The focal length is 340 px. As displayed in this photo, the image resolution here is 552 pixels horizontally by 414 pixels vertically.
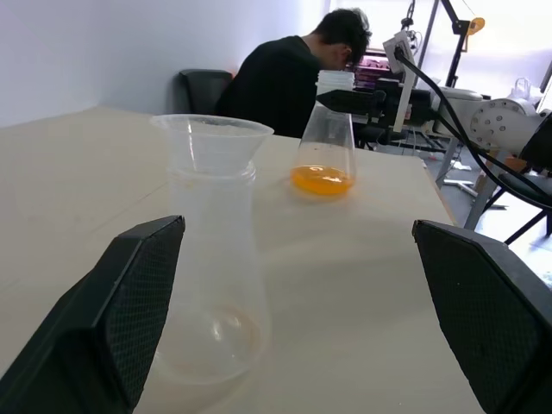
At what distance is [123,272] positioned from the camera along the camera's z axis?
6.3 centimetres

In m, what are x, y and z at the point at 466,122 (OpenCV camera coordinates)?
(0.204, -0.093, 0.360)

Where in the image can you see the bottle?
(210, 285)

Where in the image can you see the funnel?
[213, 139]

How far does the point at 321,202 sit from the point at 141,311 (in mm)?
391

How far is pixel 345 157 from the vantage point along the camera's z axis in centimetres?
42.5

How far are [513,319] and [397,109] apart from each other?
33.1 cm

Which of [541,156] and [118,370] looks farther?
[541,156]

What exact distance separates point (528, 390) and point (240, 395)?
0.165 meters

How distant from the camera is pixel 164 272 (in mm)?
84

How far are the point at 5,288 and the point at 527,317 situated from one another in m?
0.318

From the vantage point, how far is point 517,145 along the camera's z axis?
33.9 cm

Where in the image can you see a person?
(289, 73)

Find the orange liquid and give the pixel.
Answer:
(321, 179)

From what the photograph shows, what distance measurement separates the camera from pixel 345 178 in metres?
0.434

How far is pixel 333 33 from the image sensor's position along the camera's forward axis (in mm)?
968

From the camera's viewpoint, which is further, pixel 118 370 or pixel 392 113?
pixel 392 113

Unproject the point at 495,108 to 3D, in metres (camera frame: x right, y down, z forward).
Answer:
(0.226, -0.104, 0.345)

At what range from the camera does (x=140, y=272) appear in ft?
0.225

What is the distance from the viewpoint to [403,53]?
35.0cm

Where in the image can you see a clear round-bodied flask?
(326, 142)
